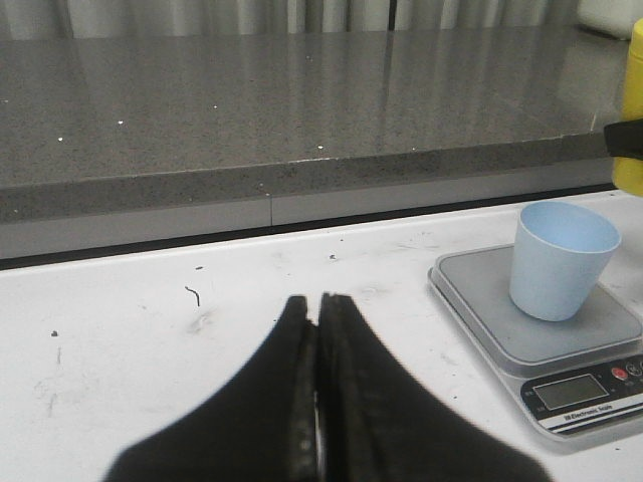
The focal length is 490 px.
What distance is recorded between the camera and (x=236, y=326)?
0.459 meters

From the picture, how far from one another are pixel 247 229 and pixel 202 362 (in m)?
0.195

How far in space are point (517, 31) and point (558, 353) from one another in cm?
95.9

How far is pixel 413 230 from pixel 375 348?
0.522 m

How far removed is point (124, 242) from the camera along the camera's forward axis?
0.547 m

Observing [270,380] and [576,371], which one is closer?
[270,380]

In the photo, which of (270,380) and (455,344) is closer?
(270,380)

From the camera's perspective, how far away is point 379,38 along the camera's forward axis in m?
1.059

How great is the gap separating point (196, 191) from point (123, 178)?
73 millimetres

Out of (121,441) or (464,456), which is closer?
(464,456)

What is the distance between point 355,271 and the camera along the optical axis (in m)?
0.533

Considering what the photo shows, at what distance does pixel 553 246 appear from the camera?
371 millimetres

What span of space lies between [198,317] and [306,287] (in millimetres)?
112

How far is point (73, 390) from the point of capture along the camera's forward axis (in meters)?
0.395

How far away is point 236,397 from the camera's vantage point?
2.92 inches

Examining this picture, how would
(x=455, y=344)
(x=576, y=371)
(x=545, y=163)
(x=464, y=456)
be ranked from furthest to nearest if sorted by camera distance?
(x=545, y=163)
(x=455, y=344)
(x=576, y=371)
(x=464, y=456)

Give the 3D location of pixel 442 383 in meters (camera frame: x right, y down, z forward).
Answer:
(0.099, 0.136, 0.409)

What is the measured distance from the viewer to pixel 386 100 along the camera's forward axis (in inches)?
28.32

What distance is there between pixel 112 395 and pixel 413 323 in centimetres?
26.6

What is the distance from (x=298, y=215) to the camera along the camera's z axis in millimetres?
590

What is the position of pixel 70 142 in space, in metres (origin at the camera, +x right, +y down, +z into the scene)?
(-0.288, -0.088, 0.569)

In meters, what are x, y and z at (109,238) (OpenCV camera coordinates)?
(-0.232, 0.022, 0.539)

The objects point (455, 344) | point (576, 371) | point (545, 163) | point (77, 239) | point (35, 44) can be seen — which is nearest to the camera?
point (576, 371)
